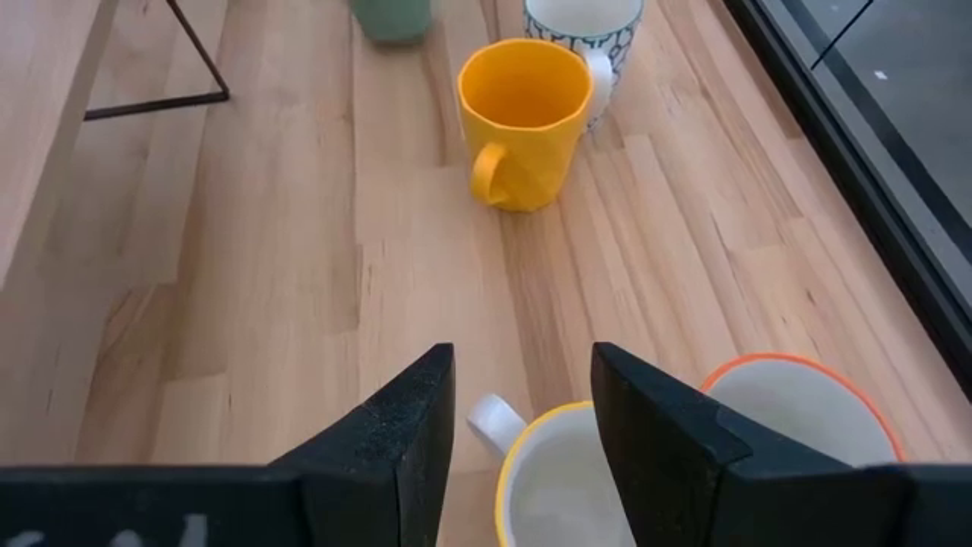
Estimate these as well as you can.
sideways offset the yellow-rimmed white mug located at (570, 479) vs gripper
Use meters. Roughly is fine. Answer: Right 0.03 m.
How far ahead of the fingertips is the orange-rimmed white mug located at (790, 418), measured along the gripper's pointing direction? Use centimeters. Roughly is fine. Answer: ~10 cm.
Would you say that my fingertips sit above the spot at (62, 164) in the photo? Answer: No.
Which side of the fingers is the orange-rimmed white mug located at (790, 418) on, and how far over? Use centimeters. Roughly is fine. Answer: Right 13 cm.
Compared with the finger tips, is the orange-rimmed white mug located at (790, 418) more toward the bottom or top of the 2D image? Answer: Bottom.
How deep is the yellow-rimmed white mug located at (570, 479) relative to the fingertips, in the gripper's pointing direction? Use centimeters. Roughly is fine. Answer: ~10 cm.
